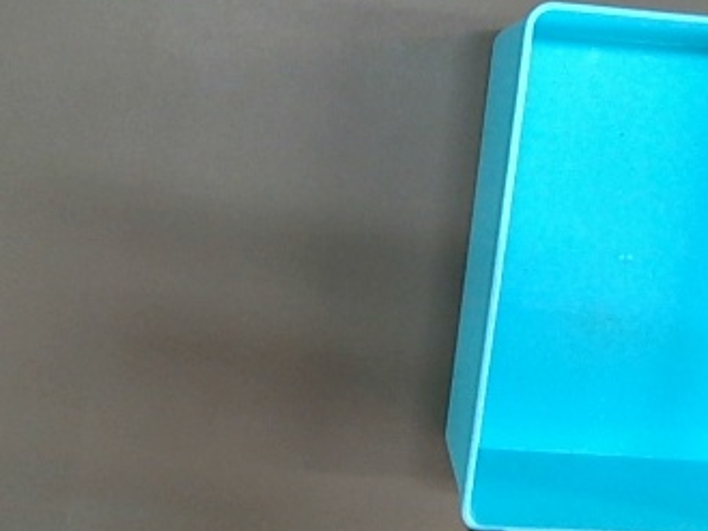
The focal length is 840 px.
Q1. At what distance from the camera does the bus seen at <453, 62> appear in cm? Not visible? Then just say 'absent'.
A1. absent

Q2. Give me the direct distance from the surface at <588, 284> to the surface at <112, 209>. Give it in cm.
A2. about 33.4 cm

Q3. What is the distance between the camera and the box seen at <642, 269> in cm? Not visible? Then just say 'absent'.
A3. about 59.9 cm

